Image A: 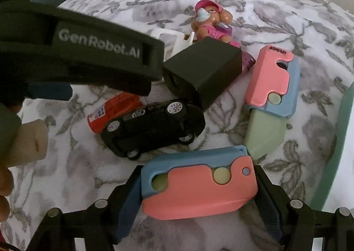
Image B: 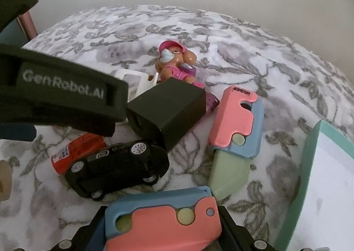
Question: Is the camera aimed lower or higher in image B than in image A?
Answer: higher

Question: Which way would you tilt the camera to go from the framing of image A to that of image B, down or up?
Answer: up

